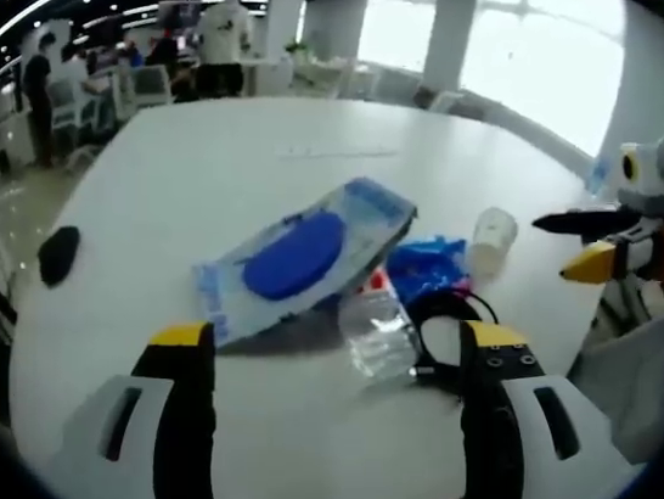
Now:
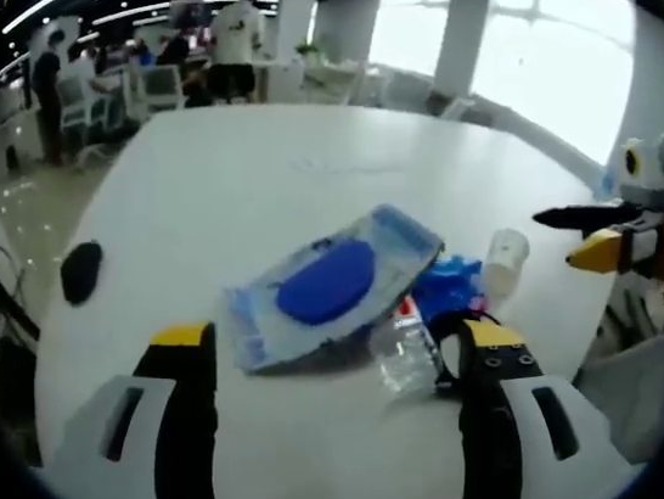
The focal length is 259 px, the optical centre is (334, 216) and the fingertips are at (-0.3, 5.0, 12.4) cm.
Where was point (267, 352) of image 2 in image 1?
[229, 329]
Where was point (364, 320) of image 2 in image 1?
[328, 292]
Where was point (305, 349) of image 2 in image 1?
[266, 324]
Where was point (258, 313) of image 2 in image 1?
[223, 290]
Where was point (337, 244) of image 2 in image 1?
[307, 218]
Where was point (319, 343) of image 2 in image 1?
[279, 318]
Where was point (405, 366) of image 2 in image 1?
[380, 349]
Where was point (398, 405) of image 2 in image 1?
[374, 392]
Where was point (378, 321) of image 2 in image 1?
[345, 294]
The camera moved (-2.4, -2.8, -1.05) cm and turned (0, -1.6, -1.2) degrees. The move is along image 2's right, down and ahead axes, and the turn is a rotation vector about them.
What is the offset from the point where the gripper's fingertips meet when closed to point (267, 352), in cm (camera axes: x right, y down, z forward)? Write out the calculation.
Match in image 1: (229, 329)
Lens distortion: too large to triangulate
Depth by eye ≈ 20.0 cm
Right of the camera ≈ -5.9 cm
Down from the camera ≈ 12.0 cm
Offset = (right, down, depth) − fingertips = (-5.9, 12.0, 20.0) − (-0.3, 5.0, 12.4) = (-5.6, 7.0, 7.6) cm
Between the fingers? no
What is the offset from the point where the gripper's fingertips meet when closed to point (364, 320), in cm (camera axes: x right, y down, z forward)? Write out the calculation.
Match in image 1: (328, 292)
Lens distortion: small
Without the rotation = (328, 292) rotated by (0, 1.6, 1.2) degrees = (334, 292)
Disparity in x = 334 − 364 = -30 px
Pixels from centre = 334 − 334 = 0 px
Depth = (focal length × move right − pixels from centre × move ahead) / disparity = (259 × (-2.4) − 0 × (-1.05)) / (-30) = (-621.6 − 0) / (-30) = -621.6 / (-30) = 20.7 cm
Right of the camera ≈ 2.5 cm
Down from the camera ≈ 8.9 cm
Offset = (right, down, depth) − fingertips = (2.5, 8.9, 20.7) − (-0.3, 5.0, 12.4) = (2.8, 3.9, 8.3) cm
Between the fingers? no
